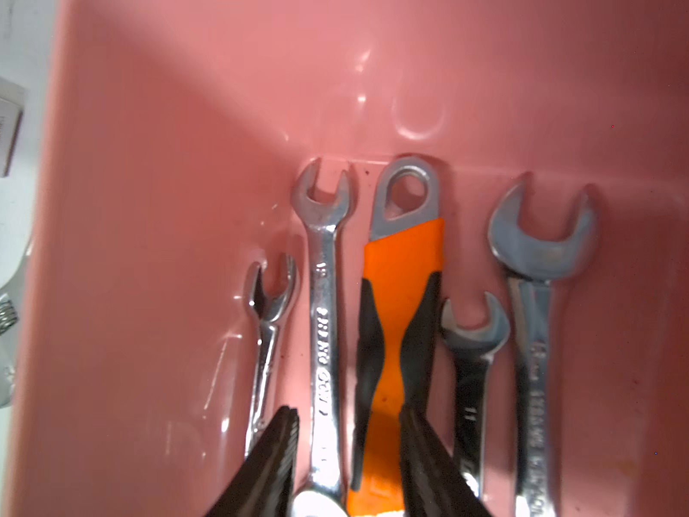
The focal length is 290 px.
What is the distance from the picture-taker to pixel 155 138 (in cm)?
7.3

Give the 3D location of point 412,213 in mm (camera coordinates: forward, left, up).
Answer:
(108, -25, 16)

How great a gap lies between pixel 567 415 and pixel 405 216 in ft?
0.28

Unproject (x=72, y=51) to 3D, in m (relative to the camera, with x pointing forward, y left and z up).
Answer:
(0.057, 0.055, 0.039)

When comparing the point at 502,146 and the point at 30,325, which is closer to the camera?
the point at 30,325

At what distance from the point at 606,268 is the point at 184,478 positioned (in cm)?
16.2

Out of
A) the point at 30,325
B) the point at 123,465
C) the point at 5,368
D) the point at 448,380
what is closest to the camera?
the point at 30,325

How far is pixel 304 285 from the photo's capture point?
0.412ft

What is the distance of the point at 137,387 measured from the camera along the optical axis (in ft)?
0.27

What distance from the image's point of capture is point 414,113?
95 millimetres

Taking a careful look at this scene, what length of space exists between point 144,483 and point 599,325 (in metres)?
0.15

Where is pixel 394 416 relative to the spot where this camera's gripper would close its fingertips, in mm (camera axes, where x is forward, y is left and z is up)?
(9, -19, -2)

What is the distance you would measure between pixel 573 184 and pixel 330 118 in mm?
86

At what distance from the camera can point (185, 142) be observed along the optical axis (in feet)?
0.26

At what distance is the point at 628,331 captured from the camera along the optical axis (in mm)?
95

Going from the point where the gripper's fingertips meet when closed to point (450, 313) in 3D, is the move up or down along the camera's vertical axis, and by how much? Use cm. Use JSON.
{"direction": "up", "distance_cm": 3.1}

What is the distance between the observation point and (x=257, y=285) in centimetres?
11.9

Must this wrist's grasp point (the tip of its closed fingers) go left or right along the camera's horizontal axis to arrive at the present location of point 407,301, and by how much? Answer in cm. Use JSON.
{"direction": "right", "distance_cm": 2.4}

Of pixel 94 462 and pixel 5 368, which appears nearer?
pixel 94 462

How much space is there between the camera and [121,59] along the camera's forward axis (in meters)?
0.06

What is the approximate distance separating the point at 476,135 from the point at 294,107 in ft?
0.21

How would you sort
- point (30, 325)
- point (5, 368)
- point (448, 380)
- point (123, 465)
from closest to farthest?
1. point (30, 325)
2. point (123, 465)
3. point (448, 380)
4. point (5, 368)

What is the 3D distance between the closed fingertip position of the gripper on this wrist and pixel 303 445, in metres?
0.04

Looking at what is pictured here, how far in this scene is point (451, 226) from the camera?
0.365 feet

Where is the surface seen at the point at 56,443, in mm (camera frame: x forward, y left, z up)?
(68, 69, -41)

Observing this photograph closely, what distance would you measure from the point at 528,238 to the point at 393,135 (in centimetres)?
5.8

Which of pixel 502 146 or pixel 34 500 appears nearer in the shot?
pixel 34 500
